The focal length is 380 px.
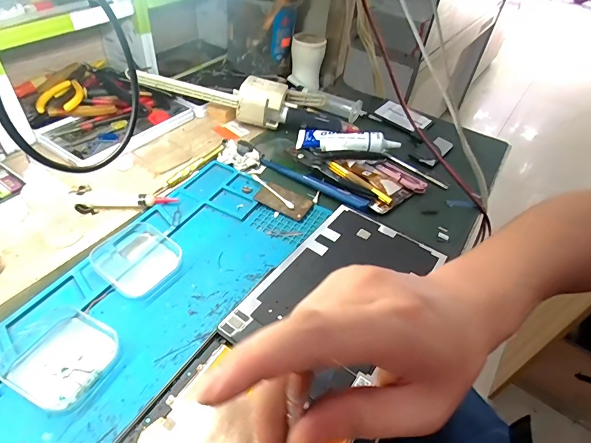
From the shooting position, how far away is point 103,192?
0.420 m

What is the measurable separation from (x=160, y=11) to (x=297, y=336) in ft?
2.538

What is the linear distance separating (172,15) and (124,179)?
442 mm

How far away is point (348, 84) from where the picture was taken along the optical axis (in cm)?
67.0

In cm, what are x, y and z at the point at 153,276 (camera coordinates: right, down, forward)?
(-12.8, 4.9, 33.8)

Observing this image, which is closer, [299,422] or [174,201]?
[299,422]

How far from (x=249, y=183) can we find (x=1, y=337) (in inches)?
10.48

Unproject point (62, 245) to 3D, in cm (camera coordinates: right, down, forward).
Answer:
(-22.4, 2.3, 36.3)

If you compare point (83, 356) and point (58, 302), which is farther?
point (58, 302)

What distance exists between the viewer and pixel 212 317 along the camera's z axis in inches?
12.50

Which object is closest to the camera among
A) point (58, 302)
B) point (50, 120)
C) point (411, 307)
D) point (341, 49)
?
point (411, 307)

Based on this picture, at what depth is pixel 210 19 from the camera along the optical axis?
705 mm

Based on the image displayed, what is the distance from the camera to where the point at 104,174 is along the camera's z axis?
17.34 inches

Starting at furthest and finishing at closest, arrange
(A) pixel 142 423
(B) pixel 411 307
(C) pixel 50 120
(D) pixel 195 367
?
(C) pixel 50 120, (D) pixel 195 367, (A) pixel 142 423, (B) pixel 411 307

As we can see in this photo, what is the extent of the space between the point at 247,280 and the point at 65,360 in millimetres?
151

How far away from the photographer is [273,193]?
16.88 inches

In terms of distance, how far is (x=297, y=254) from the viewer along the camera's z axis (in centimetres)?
35.7

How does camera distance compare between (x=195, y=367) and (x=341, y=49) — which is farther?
(x=341, y=49)

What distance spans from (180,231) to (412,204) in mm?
263

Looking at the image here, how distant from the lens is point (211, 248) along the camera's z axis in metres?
0.372

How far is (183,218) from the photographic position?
0.394 metres

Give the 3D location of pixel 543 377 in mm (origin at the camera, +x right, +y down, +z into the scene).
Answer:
(656, 413, 996)

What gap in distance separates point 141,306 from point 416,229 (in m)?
0.282
